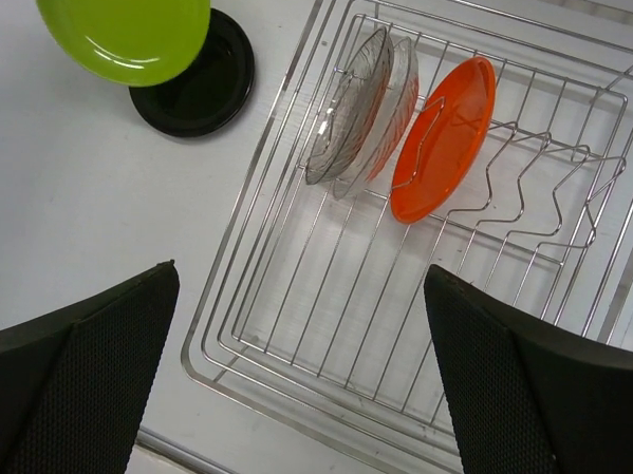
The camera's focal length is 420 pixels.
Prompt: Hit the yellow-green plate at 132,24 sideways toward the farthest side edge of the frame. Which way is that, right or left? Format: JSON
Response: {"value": "right"}

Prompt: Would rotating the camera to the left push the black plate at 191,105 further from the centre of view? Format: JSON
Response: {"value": "no"}

